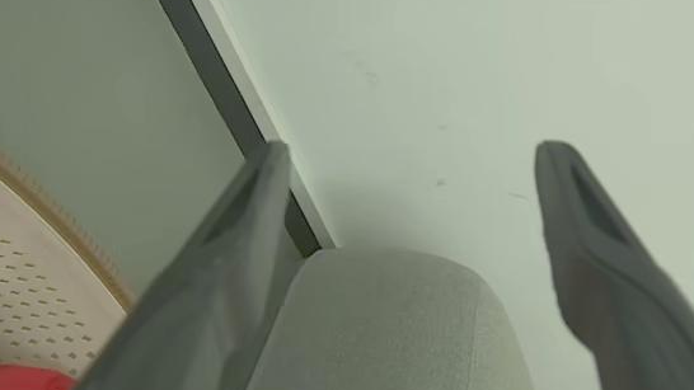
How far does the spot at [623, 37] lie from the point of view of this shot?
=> about 59.5 centimeters
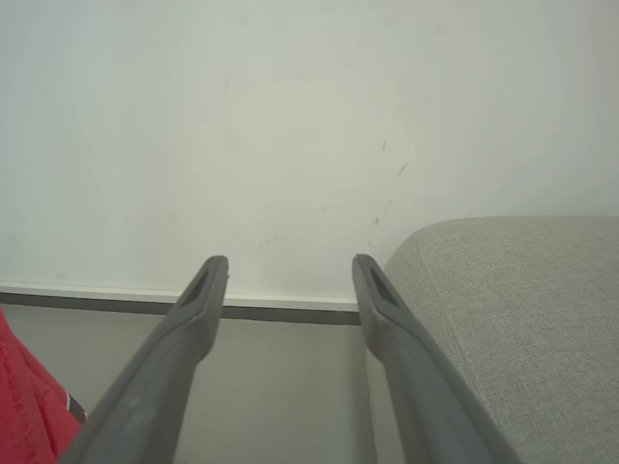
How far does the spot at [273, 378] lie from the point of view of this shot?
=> about 55.0 centimeters
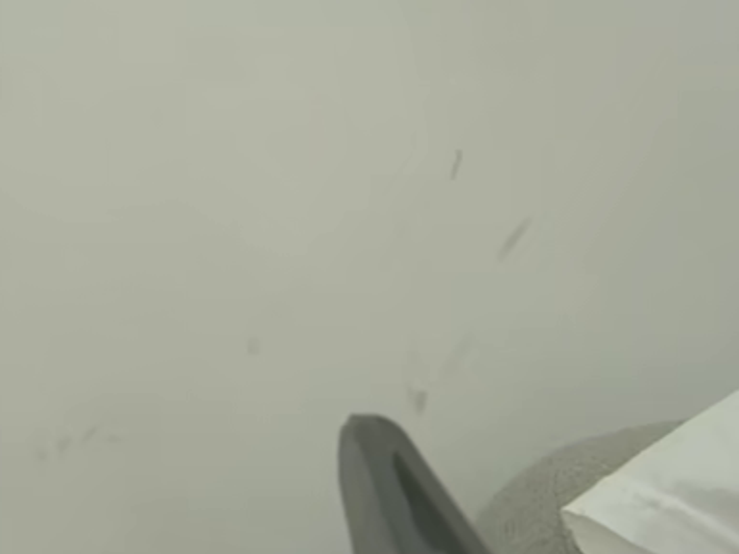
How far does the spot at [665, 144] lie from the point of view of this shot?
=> about 45.5 centimeters
